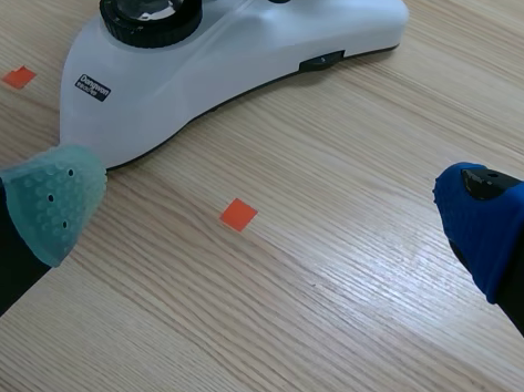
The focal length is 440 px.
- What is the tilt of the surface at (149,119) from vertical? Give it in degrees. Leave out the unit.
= 12
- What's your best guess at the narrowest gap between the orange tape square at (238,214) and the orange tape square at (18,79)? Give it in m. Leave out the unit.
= 0.194
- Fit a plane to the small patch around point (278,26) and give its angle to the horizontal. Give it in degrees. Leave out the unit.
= 28
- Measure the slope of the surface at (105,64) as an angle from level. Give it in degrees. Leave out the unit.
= 32
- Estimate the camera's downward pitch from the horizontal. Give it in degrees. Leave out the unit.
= 62
